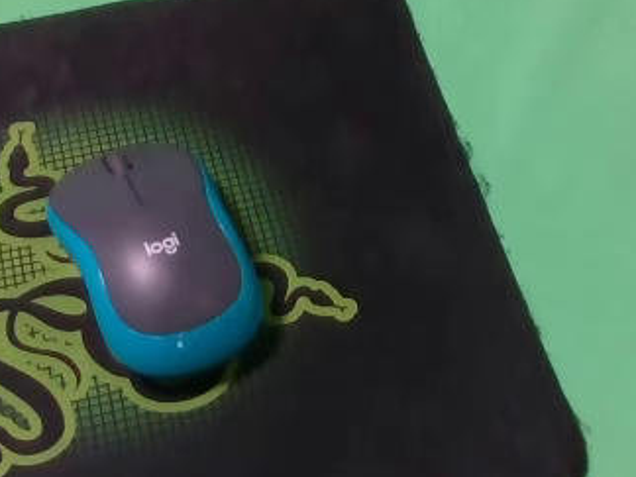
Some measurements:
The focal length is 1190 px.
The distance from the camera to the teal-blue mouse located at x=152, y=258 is thirty-six centimetres.
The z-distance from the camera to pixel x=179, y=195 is thirty-eight centimetres.
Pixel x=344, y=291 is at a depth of forty centimetres.
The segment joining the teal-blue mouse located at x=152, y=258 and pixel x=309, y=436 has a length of seven centimetres.
